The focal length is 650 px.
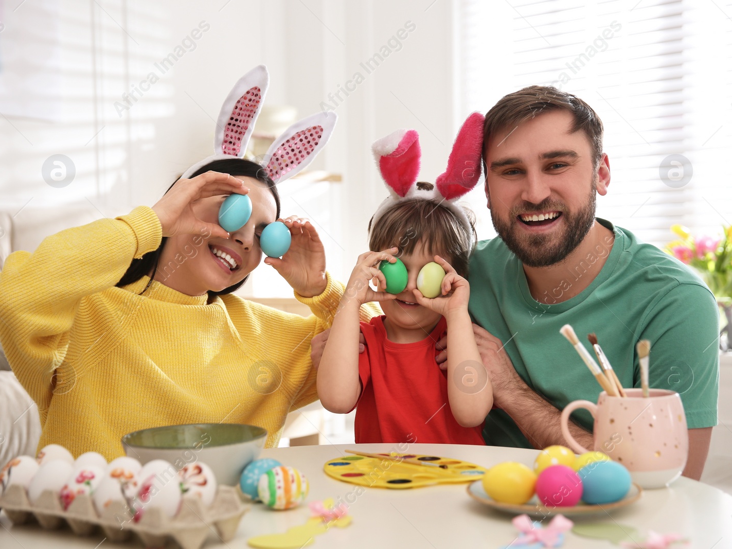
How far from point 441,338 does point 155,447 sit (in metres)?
0.70

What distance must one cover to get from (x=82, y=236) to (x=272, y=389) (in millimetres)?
443

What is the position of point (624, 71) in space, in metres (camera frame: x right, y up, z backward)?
(1.19, 0.94, -3.00)

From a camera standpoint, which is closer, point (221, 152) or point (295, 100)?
point (221, 152)

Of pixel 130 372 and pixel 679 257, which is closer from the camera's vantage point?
pixel 130 372

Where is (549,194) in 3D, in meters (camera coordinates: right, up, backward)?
(0.35, 0.15, -1.24)

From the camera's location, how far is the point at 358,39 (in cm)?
366

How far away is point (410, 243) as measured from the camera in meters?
1.25

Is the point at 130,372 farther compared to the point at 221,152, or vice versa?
the point at 221,152

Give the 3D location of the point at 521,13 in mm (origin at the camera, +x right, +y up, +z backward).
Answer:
(784, 1312, -3273)

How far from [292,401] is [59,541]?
0.69m

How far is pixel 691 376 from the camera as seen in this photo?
1.07m

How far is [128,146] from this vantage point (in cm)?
292

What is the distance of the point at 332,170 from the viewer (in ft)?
12.0

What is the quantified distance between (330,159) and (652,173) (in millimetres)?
1660

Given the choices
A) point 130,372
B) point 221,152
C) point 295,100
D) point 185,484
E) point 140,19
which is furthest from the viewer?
point 295,100

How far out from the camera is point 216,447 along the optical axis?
2.21 feet

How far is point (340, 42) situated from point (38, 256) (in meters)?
3.06

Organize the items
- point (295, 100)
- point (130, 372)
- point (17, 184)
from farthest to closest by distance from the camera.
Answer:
point (295, 100) → point (17, 184) → point (130, 372)

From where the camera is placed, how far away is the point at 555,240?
1244mm

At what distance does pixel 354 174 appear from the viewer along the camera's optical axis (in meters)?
3.71

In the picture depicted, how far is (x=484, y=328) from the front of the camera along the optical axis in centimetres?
130

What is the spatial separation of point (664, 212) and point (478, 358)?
2209mm
